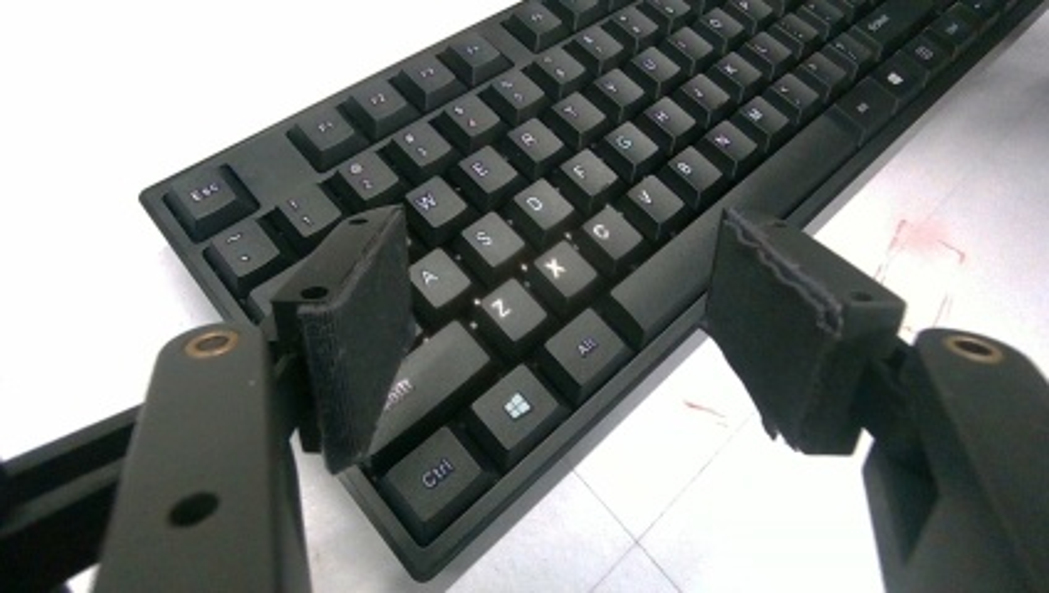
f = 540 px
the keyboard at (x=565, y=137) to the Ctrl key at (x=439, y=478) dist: 10.8 centimeters.
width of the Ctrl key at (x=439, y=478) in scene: 2.0 centimeters.
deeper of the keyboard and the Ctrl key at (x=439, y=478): The keyboard.
